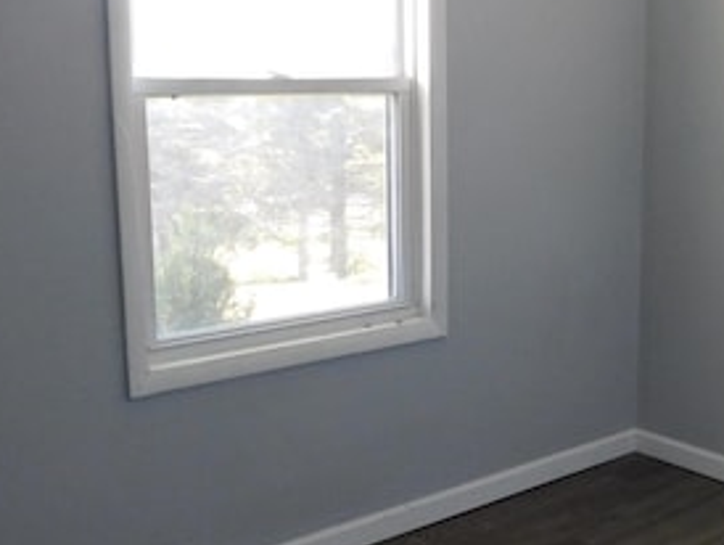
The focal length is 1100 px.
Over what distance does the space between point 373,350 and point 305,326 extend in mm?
227

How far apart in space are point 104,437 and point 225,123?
85 centimetres

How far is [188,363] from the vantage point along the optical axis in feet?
9.65

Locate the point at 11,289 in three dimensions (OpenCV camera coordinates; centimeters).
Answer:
(-78, 4, 268)

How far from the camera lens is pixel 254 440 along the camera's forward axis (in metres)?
3.09

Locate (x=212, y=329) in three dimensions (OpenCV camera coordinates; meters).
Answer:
(-0.38, 0.15, 3.03)

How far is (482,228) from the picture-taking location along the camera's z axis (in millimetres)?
3449

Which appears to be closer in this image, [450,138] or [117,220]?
[117,220]

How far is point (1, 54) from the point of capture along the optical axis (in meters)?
2.59

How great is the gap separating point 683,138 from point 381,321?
1.26 meters

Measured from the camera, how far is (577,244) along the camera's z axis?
370 centimetres

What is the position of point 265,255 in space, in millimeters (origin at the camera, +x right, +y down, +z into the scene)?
(-253, -48, 3097)

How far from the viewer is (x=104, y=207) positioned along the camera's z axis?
2769 mm

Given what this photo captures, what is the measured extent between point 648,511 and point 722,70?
1.47 m

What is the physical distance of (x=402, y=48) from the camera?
10.7ft

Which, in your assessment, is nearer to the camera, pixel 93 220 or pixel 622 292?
pixel 93 220

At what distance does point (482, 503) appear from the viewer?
3.57 metres

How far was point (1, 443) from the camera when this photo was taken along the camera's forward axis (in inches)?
107

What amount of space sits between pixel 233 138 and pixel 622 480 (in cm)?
180

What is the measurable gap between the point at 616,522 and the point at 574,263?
0.88 metres

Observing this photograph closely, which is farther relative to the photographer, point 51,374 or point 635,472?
point 635,472
